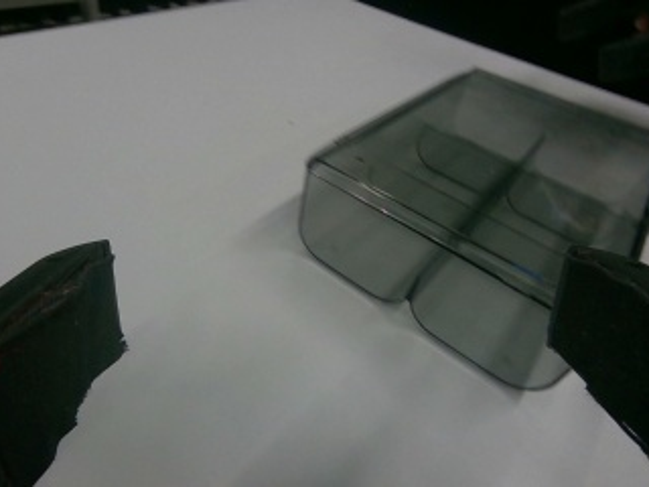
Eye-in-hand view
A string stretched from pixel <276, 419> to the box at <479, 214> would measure 170 millimetres.
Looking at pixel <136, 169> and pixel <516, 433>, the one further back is pixel <136, 169>.
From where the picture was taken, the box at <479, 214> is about 259 millimetres away.
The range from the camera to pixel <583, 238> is 260 millimetres.
